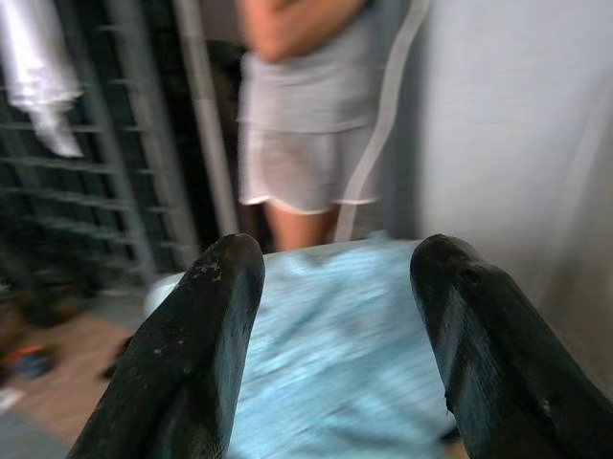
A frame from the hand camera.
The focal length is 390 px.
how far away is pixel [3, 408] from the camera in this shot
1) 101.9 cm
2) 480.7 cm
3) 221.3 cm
1

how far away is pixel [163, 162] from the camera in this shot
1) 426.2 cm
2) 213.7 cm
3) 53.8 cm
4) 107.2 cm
4

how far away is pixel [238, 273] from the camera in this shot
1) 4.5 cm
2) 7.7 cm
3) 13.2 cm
2

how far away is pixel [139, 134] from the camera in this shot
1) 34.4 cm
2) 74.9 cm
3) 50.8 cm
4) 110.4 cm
4

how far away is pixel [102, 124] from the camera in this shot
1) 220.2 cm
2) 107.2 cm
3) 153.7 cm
2

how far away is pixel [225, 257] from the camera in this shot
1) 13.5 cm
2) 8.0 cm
2

